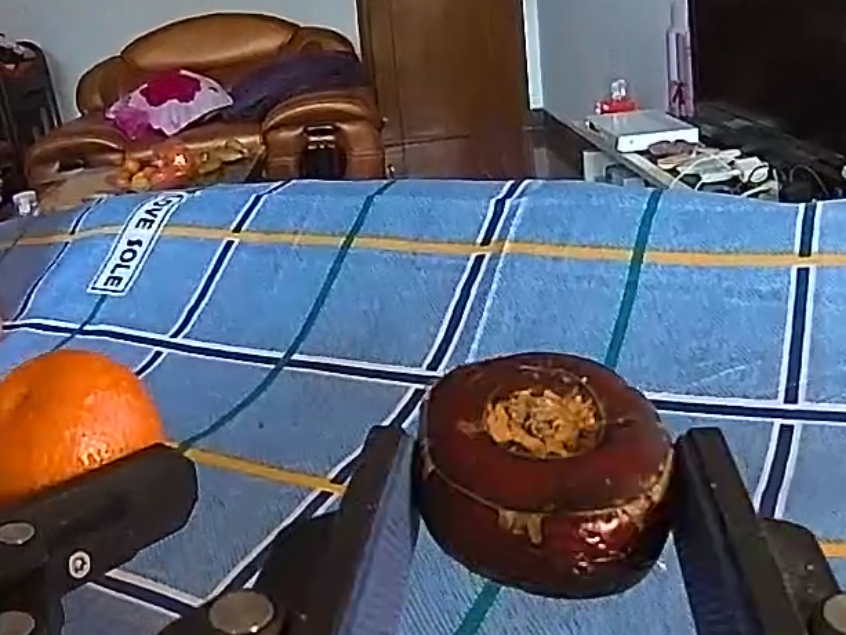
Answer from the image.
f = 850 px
the dark brown round fruit est. width = 34 millimeters
